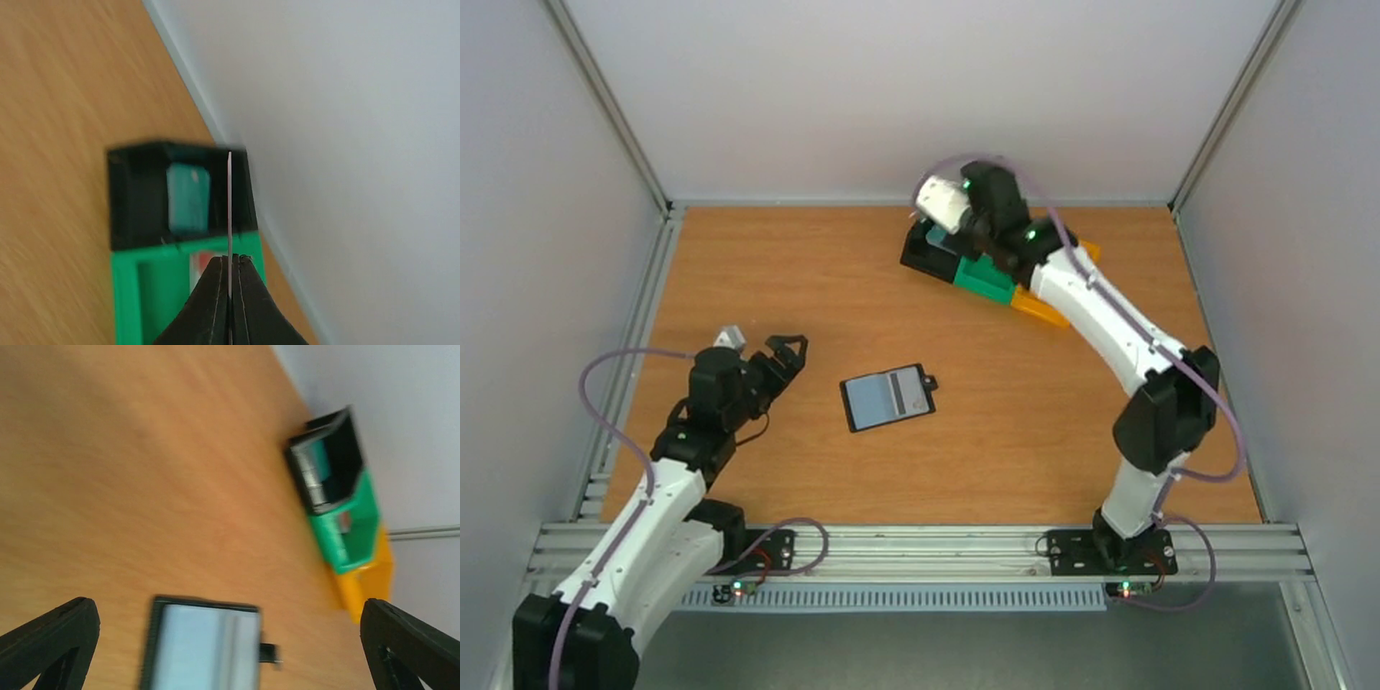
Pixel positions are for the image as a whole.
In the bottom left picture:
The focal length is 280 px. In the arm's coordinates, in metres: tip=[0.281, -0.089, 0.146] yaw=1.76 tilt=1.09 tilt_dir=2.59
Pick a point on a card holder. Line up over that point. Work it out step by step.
Card holder: at (205, 647)
Where the gripper would land: (60, 600)
Offset right in the image ≈ 0.125 m
Offset up in the image ≈ -0.041 m
Image right, in the arm's axes = (cos(yaw), sin(yaw)) = (cos(1.76), sin(1.76)) = (-0.188, 0.982)
Image up, in the arm's axes = (-sin(yaw), cos(yaw)) = (-0.982, -0.188)
Move = offset right × image right + offset up × image up = 0.125 × (-0.188, 0.982) + (-0.041) × (-0.982, -0.188) = (0.017, 0.130) m
Target = tip + move = (0.281, -0.089) + (0.017, 0.130) = (0.298, 0.041) m
Distance to move = √(0.017² + 0.130²) = 0.131 m
Lined up already (within 0.02 m)? 0.131 ≥ 0.02, so no
